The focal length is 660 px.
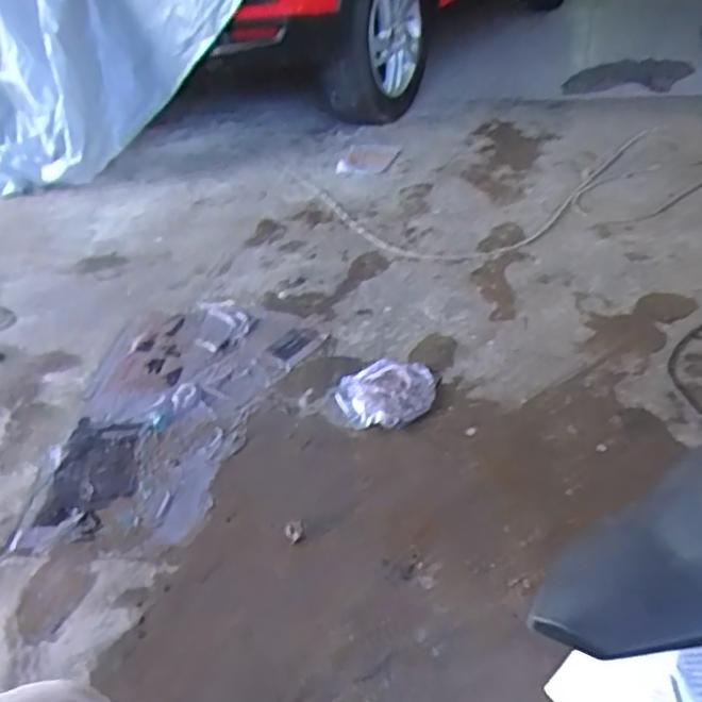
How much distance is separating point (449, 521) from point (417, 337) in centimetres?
54.2

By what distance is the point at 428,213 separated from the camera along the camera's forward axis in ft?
6.90

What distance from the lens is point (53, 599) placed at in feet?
3.42

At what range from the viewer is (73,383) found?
1453 mm

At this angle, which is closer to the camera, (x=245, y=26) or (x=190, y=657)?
(x=190, y=657)

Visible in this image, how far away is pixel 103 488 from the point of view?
120.5 cm

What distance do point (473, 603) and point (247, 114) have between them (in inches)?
93.01

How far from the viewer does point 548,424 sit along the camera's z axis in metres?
1.25

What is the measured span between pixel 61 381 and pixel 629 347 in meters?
1.25

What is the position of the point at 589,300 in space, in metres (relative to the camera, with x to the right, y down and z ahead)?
(0.581, -0.123, 1.608)

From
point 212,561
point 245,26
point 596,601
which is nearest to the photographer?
point 596,601

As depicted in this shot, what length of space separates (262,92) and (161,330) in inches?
57.21

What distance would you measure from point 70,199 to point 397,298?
54.97 inches

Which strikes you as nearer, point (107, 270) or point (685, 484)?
point (685, 484)

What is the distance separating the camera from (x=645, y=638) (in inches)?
13.98

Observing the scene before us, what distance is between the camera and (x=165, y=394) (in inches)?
55.21

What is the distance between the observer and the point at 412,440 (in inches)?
48.65

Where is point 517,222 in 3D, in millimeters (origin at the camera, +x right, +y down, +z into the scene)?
(501, -386, 1987)

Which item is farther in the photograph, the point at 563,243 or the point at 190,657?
the point at 563,243

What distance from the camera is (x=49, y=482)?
1.24 metres

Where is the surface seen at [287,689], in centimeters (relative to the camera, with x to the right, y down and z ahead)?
(-8.3, 44.6, 86.9)

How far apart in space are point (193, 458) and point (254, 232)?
38.82 inches

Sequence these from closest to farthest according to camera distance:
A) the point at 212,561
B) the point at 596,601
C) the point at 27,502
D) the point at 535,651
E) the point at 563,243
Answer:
the point at 596,601
the point at 535,651
the point at 212,561
the point at 27,502
the point at 563,243
